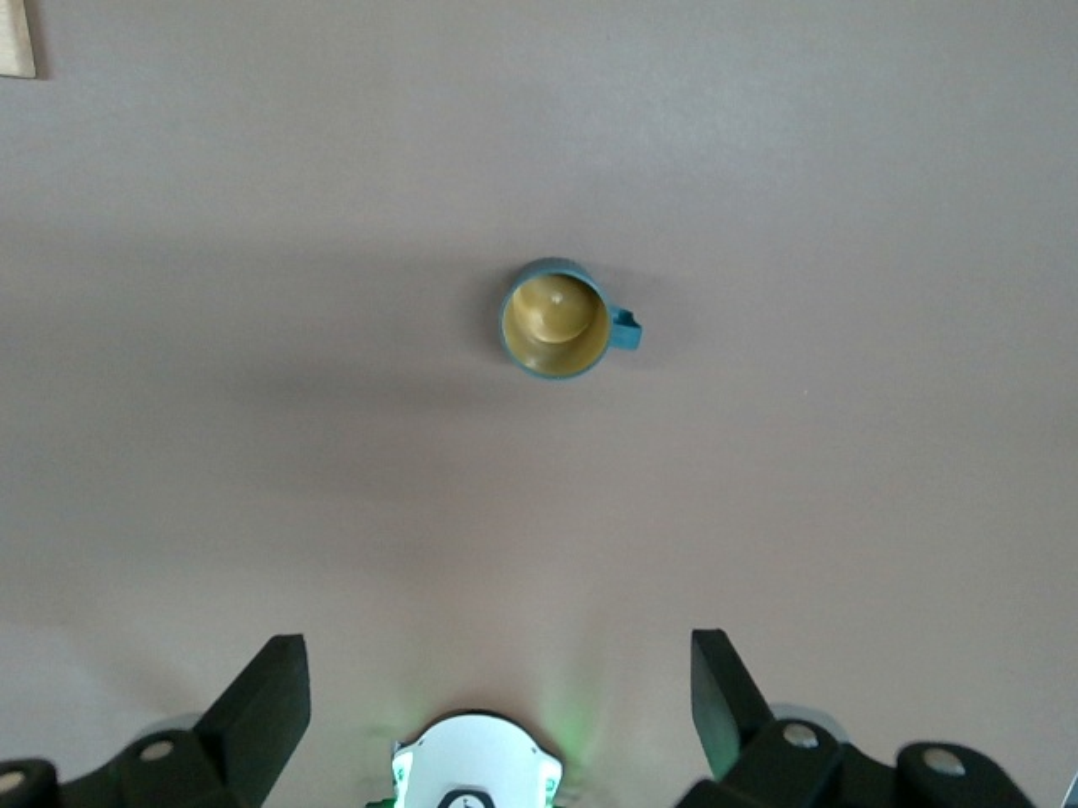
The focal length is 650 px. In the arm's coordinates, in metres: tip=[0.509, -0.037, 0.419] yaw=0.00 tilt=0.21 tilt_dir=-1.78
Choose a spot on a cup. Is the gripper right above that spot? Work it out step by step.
Cup: at (560, 318)
Where the gripper would land: (545, 321)
Gap right in the picture ≈ 0.012 m
Gap up in the picture ≈ 0.002 m
Picture right, in the arm's axes = (cos(yaw), sin(yaw)) = (cos(0.00), sin(0.00)) = (1.000, 0.000)
Picture up, in the arm's axes = (-sin(yaw), cos(yaw)) = (0.000, 1.000)
Move = gap right × picture right + gap up × picture up = 0.012 × (1.000, 0.000) + 0.002 × (0.000, 1.000) = (0.012, 0.002) m
Goal = tip + move = (0.509, -0.037) + (0.012, 0.002) = (0.521, -0.035) m
Length of the move = √(0.012² + 0.002²) = 0.012 m
Lined up (within 0.02 m)? 0.012 < 0.02, so yes
